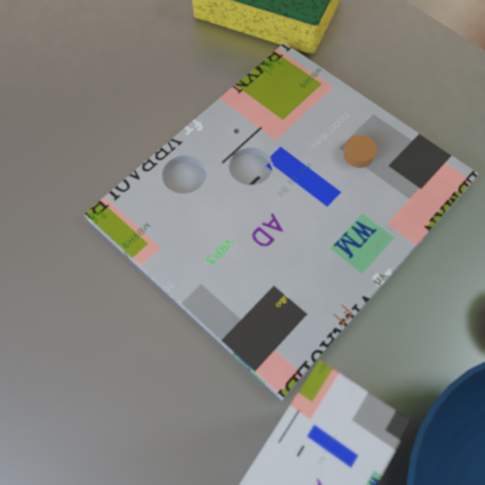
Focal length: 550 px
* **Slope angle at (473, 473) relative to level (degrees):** 9
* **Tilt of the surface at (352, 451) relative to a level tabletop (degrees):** 0
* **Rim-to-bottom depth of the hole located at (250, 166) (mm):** 8
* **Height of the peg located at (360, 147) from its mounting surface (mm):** 9
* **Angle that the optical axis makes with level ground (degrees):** 65
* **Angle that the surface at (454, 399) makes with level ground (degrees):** 68
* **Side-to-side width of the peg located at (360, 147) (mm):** 22
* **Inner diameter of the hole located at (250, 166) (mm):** 32
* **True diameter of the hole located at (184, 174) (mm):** 32
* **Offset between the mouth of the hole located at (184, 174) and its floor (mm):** 9
